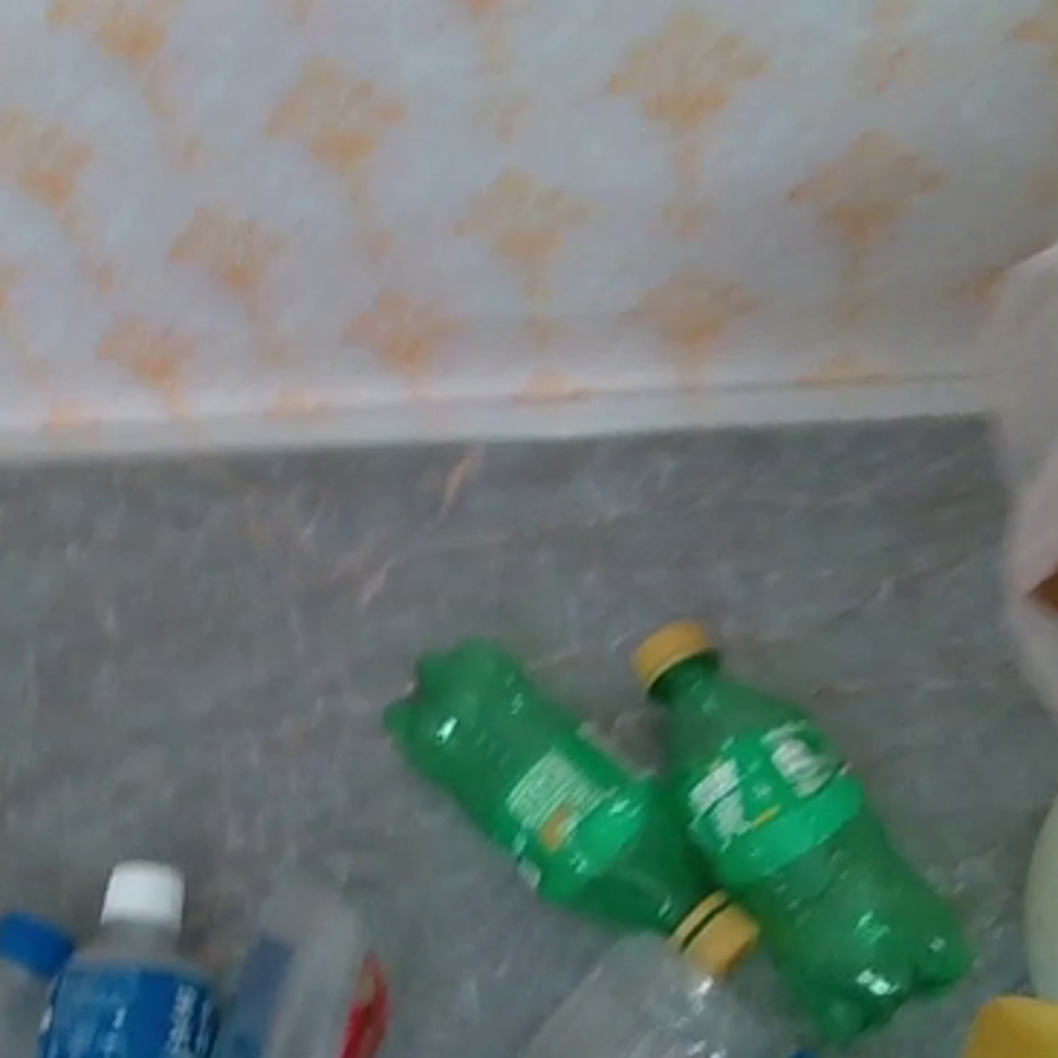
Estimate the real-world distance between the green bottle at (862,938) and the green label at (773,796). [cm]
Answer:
5.3 centimetres
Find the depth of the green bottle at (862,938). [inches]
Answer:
14.4 inches
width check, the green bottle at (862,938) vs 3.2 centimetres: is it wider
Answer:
yep
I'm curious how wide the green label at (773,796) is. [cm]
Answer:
5.7 centimetres
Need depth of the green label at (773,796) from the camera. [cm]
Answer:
38.9 centimetres
